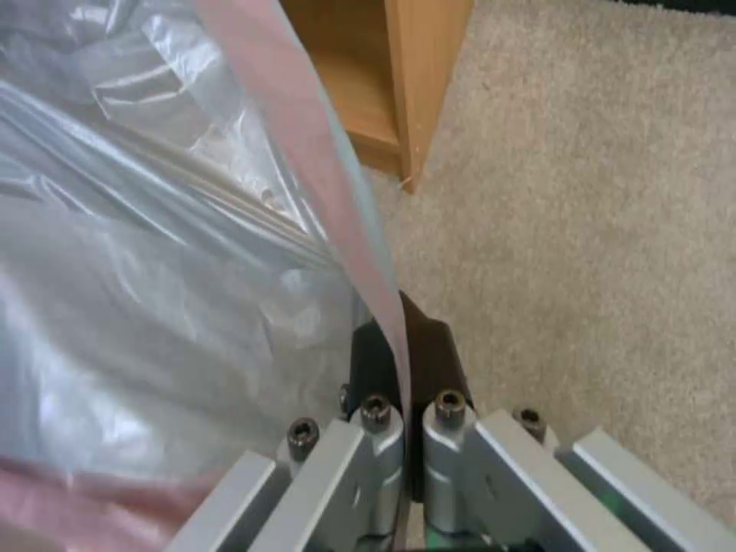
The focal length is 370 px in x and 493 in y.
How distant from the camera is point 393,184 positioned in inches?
20.19

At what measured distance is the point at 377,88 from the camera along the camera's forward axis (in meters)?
0.482

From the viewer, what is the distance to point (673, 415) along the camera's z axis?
0.378 meters

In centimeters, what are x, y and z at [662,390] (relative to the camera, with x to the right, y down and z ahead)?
(30.8, 9.0, 38.6)

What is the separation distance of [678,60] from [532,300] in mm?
352

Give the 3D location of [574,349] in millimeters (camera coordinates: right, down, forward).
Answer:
(229, 61, 410)

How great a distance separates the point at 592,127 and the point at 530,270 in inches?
7.41

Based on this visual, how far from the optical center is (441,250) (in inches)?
18.58

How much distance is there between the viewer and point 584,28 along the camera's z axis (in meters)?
0.552

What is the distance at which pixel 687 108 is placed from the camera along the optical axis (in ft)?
1.603

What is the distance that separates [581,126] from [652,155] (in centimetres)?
8.8

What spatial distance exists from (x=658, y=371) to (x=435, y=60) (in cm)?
37.3

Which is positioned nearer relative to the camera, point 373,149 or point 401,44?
point 401,44

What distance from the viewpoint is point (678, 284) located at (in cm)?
41.8

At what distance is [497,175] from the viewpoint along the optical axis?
1.621 ft

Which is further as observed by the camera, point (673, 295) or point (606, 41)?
point (606, 41)

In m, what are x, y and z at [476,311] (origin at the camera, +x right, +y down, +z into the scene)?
(0.127, 0.031, 0.440)

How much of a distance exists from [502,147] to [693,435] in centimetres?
32.2

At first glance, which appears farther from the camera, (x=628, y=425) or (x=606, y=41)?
(x=606, y=41)

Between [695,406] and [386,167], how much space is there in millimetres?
401

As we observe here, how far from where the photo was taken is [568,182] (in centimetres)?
47.6
